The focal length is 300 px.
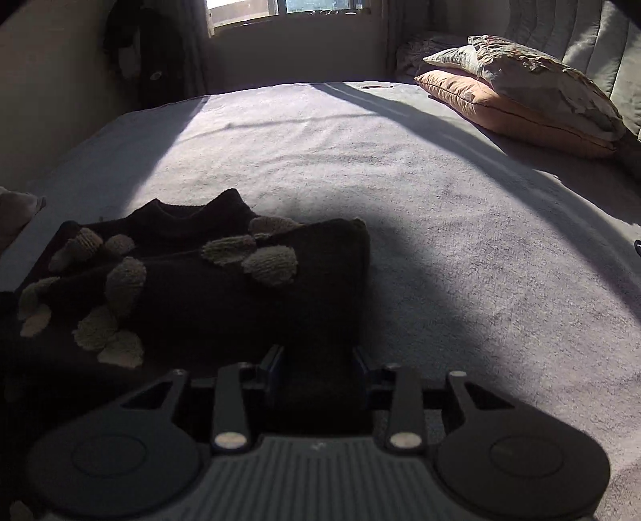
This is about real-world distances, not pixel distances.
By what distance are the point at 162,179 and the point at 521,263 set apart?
19.40 inches

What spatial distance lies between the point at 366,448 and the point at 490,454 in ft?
0.09

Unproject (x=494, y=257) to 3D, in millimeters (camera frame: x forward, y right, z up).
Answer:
(224, 150, 21)

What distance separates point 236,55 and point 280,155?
213.5 centimetres

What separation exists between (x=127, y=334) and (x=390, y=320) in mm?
173

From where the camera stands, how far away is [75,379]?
0.13 m

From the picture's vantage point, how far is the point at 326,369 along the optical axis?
13.5 cm

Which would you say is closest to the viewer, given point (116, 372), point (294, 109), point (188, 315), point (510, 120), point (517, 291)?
point (116, 372)

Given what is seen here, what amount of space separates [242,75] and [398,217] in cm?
233.4

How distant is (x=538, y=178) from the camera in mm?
346

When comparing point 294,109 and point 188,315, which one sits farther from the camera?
point 294,109

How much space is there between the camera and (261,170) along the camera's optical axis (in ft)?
1.28

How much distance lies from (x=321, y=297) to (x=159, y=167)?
471mm

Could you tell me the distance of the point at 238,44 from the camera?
1.71 metres

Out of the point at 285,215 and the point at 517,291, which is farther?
the point at 285,215

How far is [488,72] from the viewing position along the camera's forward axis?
0.40m

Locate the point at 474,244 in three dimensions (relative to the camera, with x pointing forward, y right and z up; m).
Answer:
(0.238, 0.137, 0.033)

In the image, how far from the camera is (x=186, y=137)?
605 mm

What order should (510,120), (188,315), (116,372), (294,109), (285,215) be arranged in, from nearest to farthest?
(116,372), (188,315), (285,215), (510,120), (294,109)

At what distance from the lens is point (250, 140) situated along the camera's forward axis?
510 millimetres

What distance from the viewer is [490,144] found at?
458mm

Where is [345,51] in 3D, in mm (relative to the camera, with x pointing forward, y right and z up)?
(1728, 196, 1706)

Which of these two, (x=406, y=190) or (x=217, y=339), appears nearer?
(x=217, y=339)
